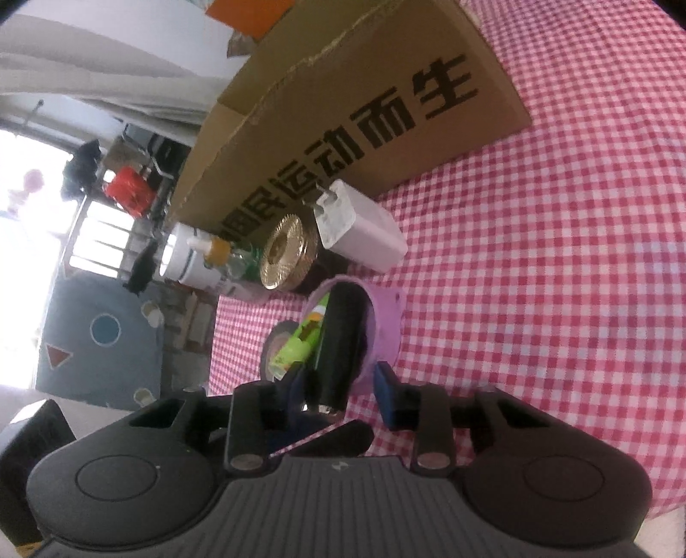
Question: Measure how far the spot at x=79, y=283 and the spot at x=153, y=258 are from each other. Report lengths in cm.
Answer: About 65.0 centimeters.

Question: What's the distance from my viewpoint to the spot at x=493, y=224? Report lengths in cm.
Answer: The depth is 15.1 centimeters.

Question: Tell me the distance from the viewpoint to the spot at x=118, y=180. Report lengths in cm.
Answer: 142.6 centimeters or so.

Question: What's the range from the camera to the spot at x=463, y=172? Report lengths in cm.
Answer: I'd estimate 17.3 centimeters.

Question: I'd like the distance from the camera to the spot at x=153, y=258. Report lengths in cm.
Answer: Estimated at 155.4 centimeters.

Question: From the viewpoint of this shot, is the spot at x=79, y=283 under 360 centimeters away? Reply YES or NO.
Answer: YES

